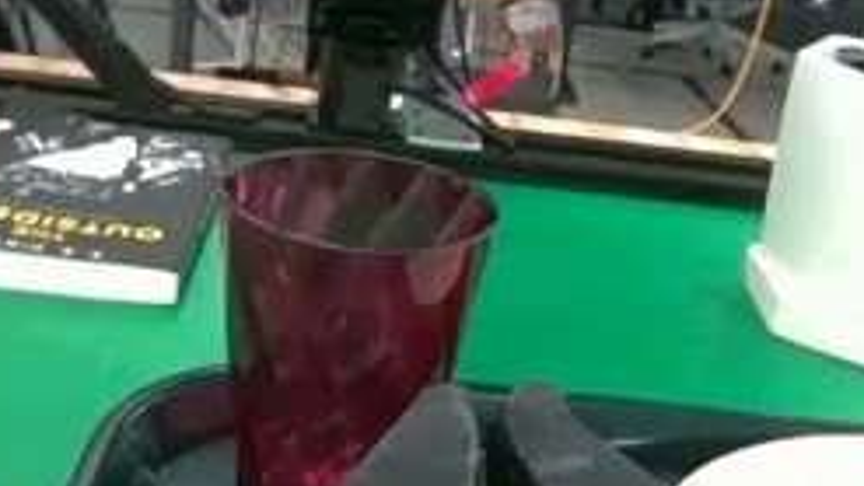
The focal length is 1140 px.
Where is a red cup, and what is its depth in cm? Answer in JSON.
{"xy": [369, 204], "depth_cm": 40.4}
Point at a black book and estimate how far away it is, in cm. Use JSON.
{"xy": [64, 204], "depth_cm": 59.7}
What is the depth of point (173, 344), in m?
0.508
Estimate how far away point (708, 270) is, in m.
0.672
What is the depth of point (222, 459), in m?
0.421
